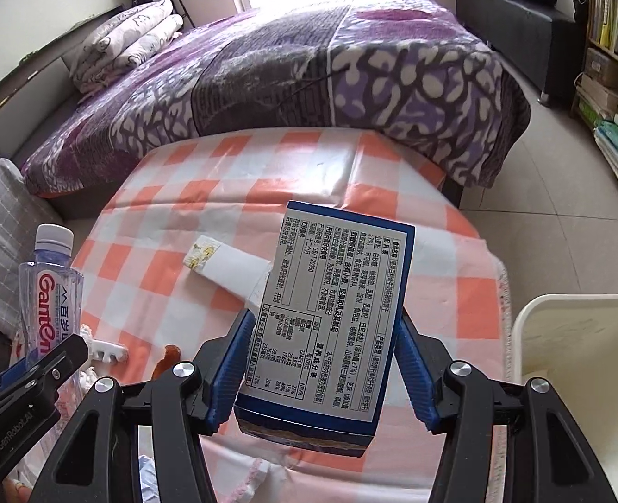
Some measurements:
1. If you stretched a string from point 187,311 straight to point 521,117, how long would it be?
58.1 cm
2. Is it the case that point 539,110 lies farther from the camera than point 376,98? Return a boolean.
true
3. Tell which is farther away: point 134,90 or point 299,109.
point 134,90
